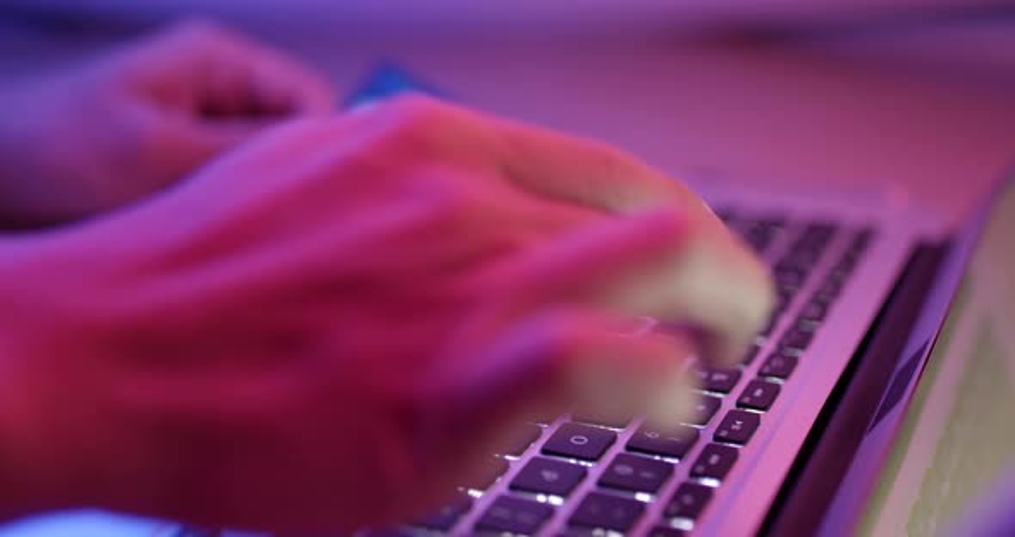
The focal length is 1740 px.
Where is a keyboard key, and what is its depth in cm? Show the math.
Location: (549, 477)
Opposite edges: (511, 482), (587, 472)
Size in the image = √((587 − 511)² + (482 − 472)²) = 77 px
Real size ≈ 1.5 cm
Distance = focal length × real size ÷ size in the image = 1740 × 1.5 ÷ 77 = 33.9 cm
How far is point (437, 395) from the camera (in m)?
0.274
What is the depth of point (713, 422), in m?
0.362
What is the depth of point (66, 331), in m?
0.287
